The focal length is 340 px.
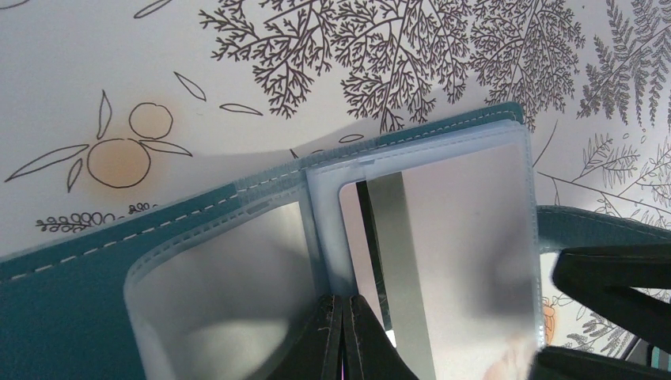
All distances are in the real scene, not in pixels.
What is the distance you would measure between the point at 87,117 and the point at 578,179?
0.573 ft

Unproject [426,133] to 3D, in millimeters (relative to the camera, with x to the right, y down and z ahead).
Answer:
(28, -17, 107)

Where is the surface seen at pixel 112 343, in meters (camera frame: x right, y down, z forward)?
(-0.048, 0.033, 0.073)

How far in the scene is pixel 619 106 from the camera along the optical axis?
0.15 metres

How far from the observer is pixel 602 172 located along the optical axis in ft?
0.51

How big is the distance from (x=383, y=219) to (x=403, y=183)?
11 millimetres

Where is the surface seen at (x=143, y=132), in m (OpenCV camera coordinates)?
(-0.042, -0.012, 0.073)

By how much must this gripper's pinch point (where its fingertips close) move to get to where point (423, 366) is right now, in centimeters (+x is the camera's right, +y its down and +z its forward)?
(2.4, 1.9, 0.7)

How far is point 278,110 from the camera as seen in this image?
0.281 ft

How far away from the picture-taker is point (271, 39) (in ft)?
0.27

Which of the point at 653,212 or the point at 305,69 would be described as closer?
the point at 305,69

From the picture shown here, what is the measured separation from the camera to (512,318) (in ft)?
0.36

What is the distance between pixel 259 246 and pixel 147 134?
0.04 meters

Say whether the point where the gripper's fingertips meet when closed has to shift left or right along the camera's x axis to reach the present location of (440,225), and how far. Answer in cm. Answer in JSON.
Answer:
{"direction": "right", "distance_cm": 2.7}

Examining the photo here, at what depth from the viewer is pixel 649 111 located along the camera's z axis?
6.54 inches

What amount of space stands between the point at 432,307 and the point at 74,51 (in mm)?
105

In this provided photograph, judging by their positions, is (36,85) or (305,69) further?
(305,69)

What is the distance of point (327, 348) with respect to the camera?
0.210ft

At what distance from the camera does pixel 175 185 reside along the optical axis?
0.254 feet

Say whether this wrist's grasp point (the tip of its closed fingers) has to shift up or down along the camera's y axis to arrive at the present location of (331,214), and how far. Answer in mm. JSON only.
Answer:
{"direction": "up", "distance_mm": 28}

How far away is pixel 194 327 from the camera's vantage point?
7.8 cm

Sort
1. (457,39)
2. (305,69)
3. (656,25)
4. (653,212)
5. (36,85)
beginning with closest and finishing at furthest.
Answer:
(36,85)
(305,69)
(457,39)
(656,25)
(653,212)

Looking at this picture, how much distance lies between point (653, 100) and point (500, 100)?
11.0 cm

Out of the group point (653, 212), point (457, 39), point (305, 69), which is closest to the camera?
point (305, 69)

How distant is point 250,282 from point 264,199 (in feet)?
0.07

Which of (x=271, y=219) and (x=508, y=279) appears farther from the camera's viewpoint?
(x=508, y=279)

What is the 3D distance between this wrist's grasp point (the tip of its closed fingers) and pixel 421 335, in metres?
0.03
